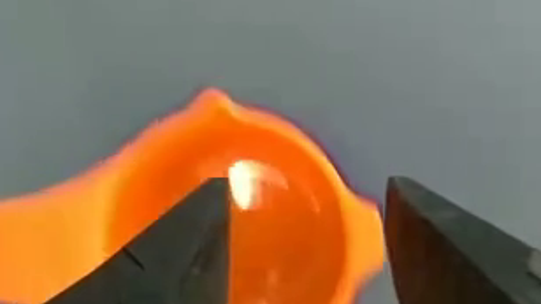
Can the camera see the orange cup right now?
yes
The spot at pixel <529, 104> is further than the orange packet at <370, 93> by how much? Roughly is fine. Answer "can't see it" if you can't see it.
can't see it
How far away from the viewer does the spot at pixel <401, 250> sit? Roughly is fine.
98 mm
